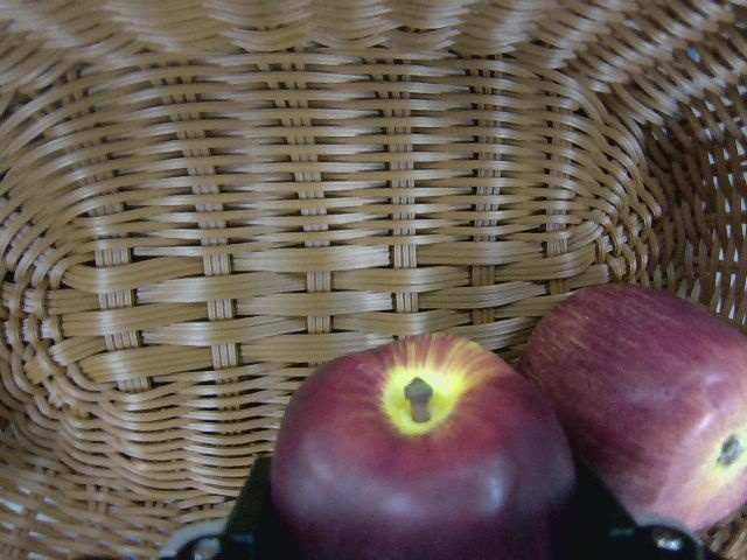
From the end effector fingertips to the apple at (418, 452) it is 1.6 inches.
